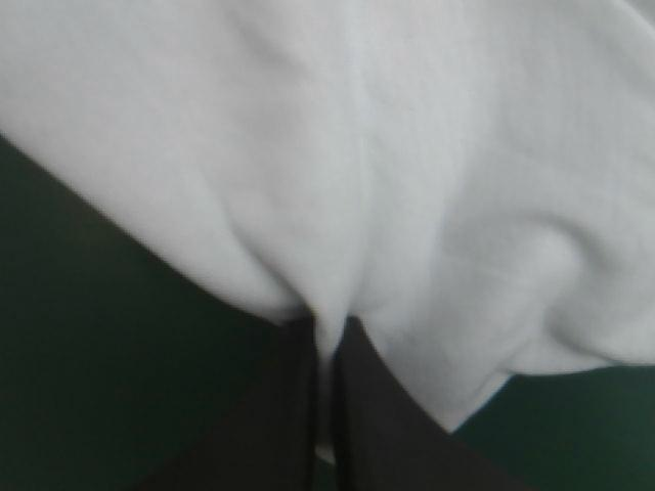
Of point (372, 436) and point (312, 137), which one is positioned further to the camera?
point (312, 137)

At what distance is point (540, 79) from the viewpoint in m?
0.109

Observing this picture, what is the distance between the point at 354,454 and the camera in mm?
66

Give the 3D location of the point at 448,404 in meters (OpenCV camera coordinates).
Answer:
(0.030, 0.045, 0.124)

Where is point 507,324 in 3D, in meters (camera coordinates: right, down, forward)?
(0.043, 0.024, 0.118)

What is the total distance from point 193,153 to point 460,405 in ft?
0.287

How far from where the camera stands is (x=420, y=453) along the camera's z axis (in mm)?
66

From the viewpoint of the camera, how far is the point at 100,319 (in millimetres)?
123

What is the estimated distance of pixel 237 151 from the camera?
112mm

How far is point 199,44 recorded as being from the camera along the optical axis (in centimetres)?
10.8

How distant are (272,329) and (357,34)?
7.0cm

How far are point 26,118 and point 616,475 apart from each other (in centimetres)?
16.5

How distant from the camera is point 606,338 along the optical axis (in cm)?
11.7

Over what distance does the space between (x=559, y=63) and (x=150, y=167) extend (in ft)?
0.295

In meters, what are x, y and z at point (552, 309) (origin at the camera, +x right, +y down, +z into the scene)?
(0.054, 0.021, 0.120)

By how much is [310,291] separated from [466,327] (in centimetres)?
3.8

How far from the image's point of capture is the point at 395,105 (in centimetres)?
11.1

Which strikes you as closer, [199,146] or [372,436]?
[372,436]

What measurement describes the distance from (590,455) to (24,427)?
5.81 inches

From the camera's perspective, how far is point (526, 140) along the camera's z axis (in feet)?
0.369
